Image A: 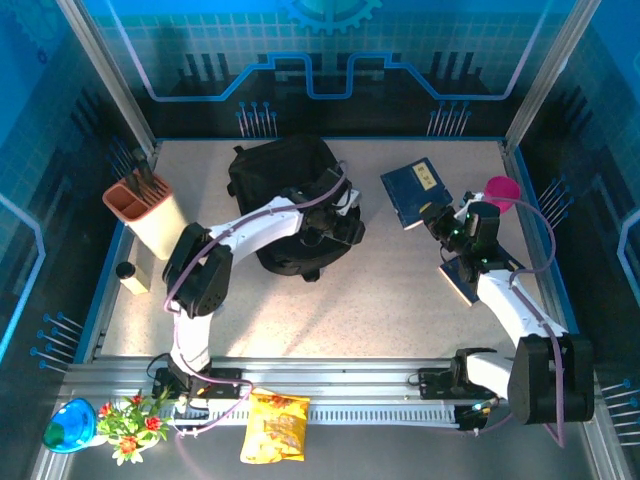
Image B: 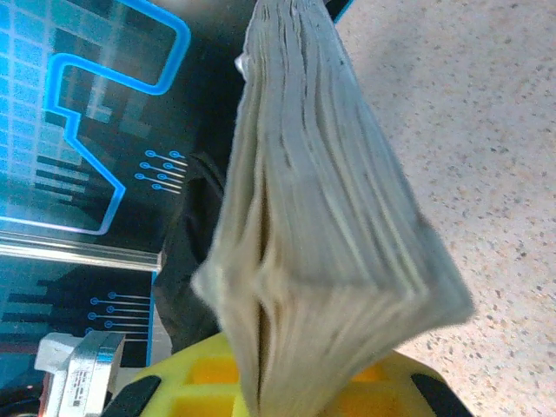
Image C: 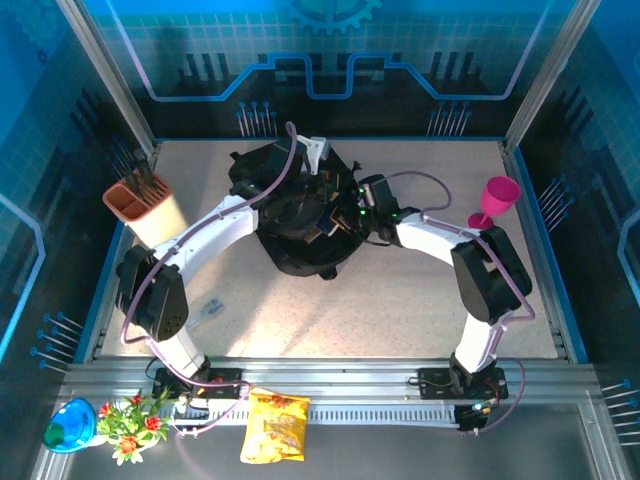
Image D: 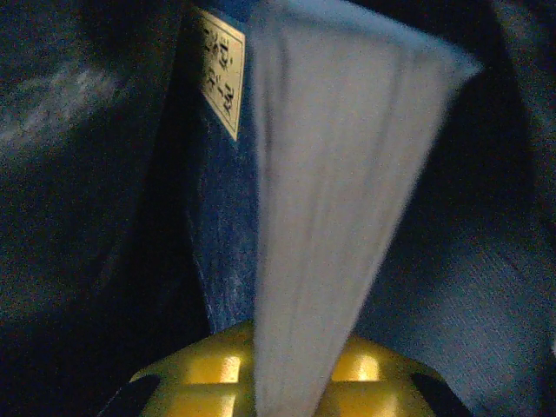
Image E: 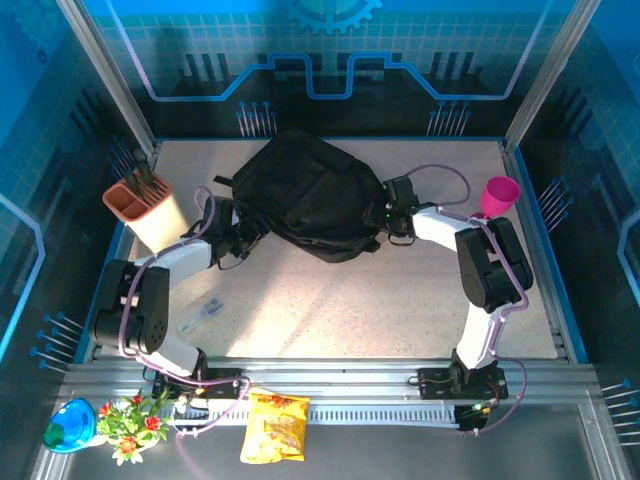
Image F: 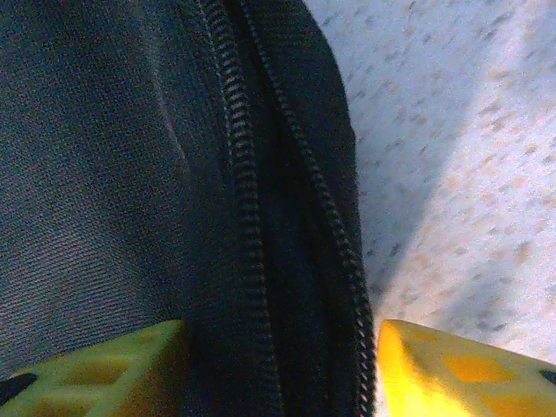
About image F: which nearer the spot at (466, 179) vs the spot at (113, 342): the spot at (113, 342)
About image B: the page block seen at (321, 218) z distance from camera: 61 millimetres
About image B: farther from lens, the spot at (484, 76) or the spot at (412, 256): the spot at (484, 76)
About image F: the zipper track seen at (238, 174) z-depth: 85 millimetres
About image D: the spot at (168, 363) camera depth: 67 millimetres
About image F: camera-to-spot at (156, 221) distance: 103 millimetres
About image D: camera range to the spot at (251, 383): 60 millimetres
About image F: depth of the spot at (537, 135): 97 millimetres
